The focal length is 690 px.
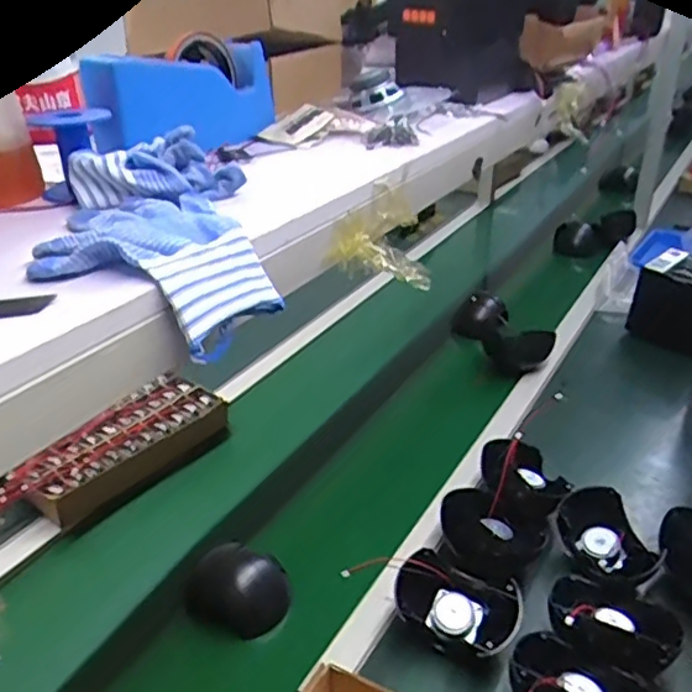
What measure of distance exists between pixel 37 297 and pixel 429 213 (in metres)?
1.648

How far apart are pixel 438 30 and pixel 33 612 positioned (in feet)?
2.852

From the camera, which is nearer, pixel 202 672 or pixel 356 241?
pixel 356 241

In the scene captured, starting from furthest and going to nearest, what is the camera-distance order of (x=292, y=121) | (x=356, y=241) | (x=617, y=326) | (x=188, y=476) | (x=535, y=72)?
(x=617, y=326)
(x=188, y=476)
(x=535, y=72)
(x=292, y=121)
(x=356, y=241)

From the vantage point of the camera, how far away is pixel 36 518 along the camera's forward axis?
37.87 inches

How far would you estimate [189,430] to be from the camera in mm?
1068

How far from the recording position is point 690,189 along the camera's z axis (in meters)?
2.122

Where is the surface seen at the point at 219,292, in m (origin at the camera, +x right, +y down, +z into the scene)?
(-0.077, -0.033, 0.421)

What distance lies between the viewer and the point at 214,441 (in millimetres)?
1111

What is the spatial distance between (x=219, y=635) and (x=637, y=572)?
1.590 feet

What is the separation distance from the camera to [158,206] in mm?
497

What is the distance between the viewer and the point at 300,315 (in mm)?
1191

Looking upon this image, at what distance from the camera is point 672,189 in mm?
2076

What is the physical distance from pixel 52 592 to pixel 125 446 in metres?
0.216

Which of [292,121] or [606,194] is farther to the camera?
[606,194]

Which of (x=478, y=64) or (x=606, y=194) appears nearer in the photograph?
(x=478, y=64)

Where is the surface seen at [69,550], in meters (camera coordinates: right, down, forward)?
(-0.373, 0.276, 0.933)

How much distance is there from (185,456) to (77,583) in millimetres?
246

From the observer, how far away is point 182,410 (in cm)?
107.6

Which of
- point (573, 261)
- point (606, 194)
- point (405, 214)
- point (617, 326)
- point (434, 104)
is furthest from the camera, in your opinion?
point (606, 194)

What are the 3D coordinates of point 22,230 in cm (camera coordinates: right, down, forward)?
(-23.4, -8.4, 50.1)

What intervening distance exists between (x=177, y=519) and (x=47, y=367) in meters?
0.692

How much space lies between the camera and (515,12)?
920 millimetres
